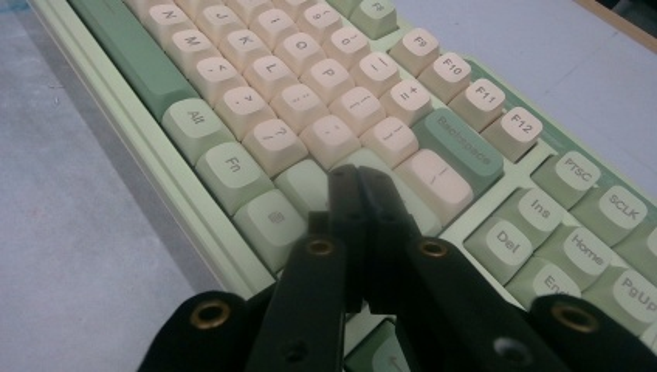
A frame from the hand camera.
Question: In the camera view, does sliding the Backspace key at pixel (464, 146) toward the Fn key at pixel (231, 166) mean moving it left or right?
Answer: left

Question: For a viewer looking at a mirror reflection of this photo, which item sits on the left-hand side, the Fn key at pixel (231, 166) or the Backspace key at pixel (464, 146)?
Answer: the Backspace key

